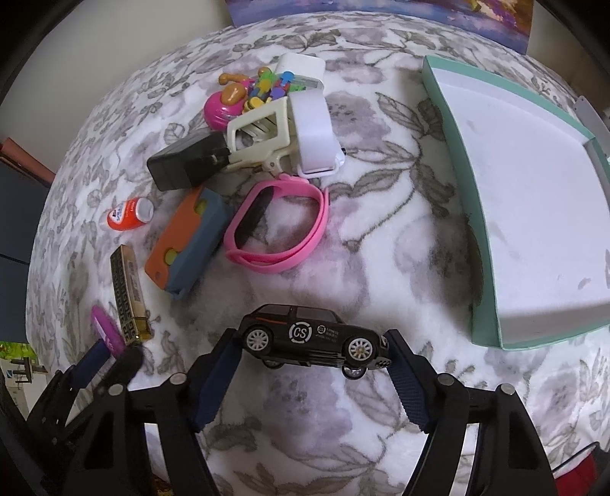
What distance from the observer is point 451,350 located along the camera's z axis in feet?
0.355

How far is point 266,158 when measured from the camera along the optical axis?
12.2 centimetres

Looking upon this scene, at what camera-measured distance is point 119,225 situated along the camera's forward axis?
150 mm

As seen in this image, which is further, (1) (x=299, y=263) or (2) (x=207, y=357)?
(1) (x=299, y=263)

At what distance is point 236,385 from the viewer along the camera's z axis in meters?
0.122

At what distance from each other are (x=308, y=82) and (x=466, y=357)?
0.713ft

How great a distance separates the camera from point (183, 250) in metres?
0.126

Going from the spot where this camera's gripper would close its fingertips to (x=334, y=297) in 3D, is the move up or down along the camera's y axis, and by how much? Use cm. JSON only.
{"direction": "up", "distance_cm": 2.1}

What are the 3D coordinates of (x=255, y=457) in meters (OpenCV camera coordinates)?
(-0.034, 0.118, 0.110)

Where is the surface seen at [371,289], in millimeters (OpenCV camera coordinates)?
(33, 11, 123)

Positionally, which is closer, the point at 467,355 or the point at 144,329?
the point at 467,355

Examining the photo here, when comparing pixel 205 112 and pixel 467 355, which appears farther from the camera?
pixel 205 112

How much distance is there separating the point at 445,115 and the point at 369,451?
0.715 ft

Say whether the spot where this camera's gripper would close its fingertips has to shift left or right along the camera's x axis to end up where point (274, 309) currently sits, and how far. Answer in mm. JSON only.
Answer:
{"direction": "left", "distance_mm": 18}

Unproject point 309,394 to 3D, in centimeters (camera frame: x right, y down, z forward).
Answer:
(0.0, 6.9, 11.6)

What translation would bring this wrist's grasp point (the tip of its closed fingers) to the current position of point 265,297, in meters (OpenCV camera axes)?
(-0.026, -0.020, 0.002)

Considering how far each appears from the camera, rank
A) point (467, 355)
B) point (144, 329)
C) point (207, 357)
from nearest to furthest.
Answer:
1. point (207, 357)
2. point (467, 355)
3. point (144, 329)

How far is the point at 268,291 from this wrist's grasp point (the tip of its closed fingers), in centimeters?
3.4

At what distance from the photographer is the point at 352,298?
0.124 meters

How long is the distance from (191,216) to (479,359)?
7.62 inches

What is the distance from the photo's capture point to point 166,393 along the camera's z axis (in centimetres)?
6.0

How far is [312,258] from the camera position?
0.432ft

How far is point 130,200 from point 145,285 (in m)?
0.074

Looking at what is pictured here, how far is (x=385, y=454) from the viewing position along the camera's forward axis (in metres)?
0.100

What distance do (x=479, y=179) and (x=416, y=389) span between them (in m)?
0.140

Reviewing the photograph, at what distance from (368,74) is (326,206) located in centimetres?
15.8

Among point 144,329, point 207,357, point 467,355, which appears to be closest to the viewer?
point 207,357
